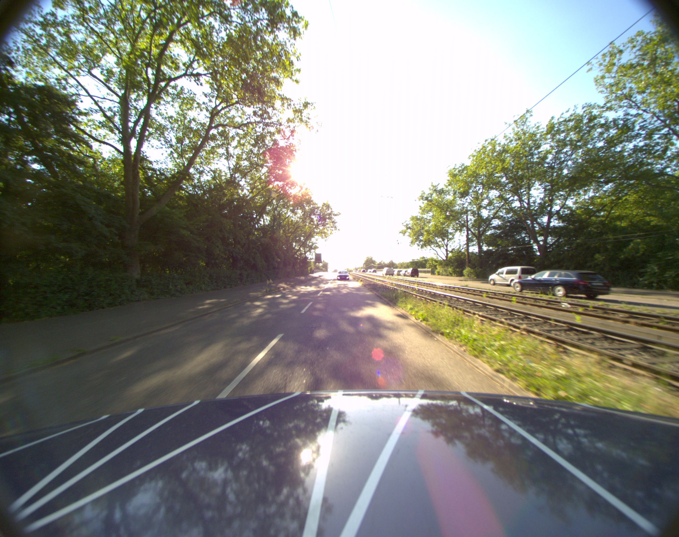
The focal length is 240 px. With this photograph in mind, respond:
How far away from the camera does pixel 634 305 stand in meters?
11.4

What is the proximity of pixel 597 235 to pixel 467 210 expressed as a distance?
14.4 meters

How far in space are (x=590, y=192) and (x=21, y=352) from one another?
160ft

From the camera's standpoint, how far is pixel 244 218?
22567 millimetres

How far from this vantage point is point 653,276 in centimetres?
1567

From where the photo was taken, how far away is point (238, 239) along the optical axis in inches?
798

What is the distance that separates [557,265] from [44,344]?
108 ft

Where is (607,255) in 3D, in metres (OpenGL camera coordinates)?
(21.16, 1.22, -18.93)

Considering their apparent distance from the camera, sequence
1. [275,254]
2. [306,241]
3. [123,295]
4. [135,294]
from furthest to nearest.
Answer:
[306,241] → [275,254] → [135,294] → [123,295]

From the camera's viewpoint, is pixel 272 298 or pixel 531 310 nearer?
pixel 531 310

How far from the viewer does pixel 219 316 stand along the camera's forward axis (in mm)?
9518

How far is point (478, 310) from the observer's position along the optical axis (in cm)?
936

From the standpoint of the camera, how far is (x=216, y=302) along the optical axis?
12.5 m

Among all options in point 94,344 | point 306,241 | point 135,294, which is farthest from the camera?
point 306,241

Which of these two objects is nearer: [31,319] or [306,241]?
[31,319]

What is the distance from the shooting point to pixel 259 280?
27.3m

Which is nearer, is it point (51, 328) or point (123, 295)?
point (51, 328)

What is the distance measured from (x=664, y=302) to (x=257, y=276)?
29.8 m

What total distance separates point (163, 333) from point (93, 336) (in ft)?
5.01

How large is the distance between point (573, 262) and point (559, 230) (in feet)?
20.4

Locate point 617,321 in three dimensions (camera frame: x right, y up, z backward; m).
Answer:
(8.45, -1.52, -7.29)

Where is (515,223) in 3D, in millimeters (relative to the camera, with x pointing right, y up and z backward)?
(21114, 5714, -28894)

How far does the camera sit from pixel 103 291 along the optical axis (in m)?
9.52
